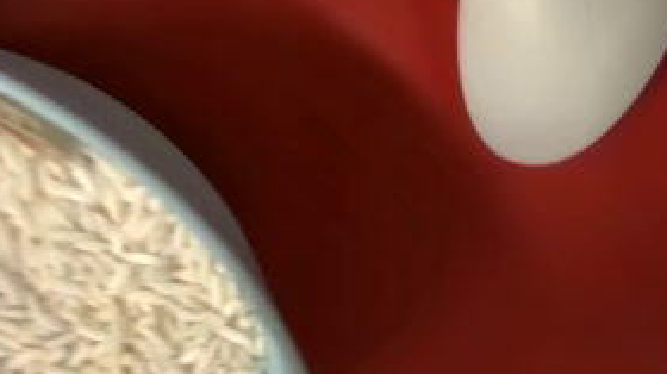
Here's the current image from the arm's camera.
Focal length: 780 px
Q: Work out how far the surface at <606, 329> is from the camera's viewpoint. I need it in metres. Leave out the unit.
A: 0.136
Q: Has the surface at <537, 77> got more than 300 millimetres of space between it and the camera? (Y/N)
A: N.
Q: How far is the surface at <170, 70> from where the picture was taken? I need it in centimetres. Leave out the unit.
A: 12.3
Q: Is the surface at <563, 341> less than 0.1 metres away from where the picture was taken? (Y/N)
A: N.
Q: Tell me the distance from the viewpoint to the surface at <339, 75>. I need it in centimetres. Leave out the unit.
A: 12.2
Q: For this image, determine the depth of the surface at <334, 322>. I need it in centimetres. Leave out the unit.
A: 13.5
